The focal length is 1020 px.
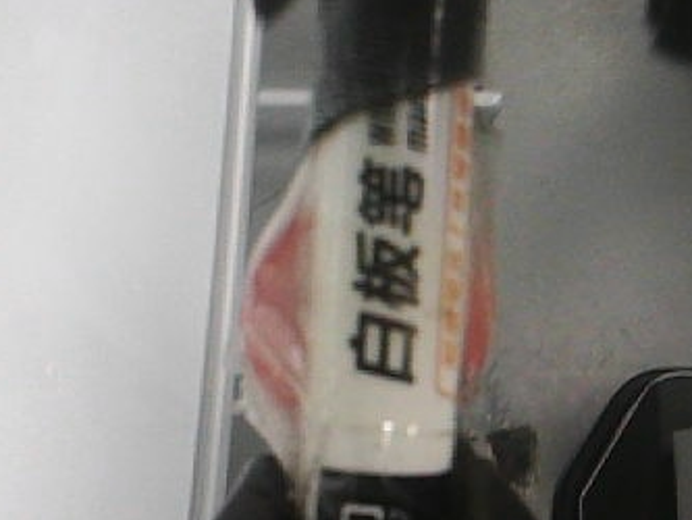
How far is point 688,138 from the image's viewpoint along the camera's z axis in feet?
3.969

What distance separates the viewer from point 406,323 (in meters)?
0.099

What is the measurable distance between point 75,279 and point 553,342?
81.7 cm

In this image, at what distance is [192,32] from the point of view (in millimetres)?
477

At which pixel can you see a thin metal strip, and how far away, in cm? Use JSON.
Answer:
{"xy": [223, 261], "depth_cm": 45.3}

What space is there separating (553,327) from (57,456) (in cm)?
84.0

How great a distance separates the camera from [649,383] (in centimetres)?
101.4

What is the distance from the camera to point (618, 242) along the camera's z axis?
3.837ft

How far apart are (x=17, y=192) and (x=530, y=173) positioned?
908 mm

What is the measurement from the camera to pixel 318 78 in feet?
0.349

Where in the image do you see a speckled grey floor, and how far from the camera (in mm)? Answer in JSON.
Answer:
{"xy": [686, 219], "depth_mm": 1171}

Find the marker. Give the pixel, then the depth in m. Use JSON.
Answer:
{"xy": [385, 369], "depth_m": 0.098}

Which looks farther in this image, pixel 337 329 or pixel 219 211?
pixel 219 211

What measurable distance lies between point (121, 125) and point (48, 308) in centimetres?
9.0

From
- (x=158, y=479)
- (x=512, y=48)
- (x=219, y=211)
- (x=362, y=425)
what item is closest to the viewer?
(x=362, y=425)

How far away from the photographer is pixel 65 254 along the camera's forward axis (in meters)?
0.390

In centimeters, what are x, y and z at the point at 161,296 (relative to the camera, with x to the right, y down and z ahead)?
(-7.7, 1.5, 42.5)

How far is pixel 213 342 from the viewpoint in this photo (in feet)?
1.440

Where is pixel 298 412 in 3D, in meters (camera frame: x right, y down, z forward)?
(-0.005, 0.016, 0.105)

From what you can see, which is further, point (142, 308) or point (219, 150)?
point (219, 150)
